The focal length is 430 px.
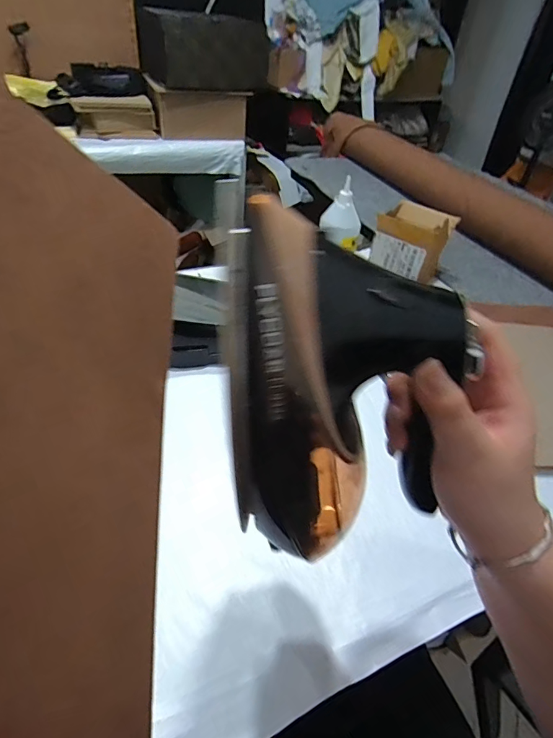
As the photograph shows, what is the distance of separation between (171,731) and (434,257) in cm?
84.9

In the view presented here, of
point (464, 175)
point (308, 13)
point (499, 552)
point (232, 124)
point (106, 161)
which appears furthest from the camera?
point (308, 13)

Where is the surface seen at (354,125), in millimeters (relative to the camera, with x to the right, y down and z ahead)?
(271, -848, 1506)

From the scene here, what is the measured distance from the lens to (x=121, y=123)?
4.983 ft

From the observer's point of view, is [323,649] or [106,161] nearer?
[323,649]

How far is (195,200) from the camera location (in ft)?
6.252

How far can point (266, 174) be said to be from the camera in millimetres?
2072

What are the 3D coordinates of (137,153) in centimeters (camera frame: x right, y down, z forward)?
(-48.7, -75.4, 151.1)

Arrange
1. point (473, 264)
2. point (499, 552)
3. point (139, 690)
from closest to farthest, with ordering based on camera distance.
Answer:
1. point (139, 690)
2. point (499, 552)
3. point (473, 264)

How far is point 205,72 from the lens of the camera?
145.8 cm

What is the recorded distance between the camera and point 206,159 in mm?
1628

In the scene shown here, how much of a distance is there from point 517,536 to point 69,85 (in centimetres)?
174.5

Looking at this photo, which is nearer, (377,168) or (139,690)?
(139,690)

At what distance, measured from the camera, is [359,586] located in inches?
17.19

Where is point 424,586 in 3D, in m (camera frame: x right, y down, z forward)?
(0.151, 0.221, 0.440)

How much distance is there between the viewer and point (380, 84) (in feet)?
7.180

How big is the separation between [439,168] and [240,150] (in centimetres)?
78.1

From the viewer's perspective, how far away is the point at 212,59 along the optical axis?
144.3cm

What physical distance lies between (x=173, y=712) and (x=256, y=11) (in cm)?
254.6

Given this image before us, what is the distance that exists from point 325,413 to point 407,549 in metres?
0.316

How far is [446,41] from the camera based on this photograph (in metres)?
2.248

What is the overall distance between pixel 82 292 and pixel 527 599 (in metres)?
0.317

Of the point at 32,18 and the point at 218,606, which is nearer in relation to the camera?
the point at 218,606
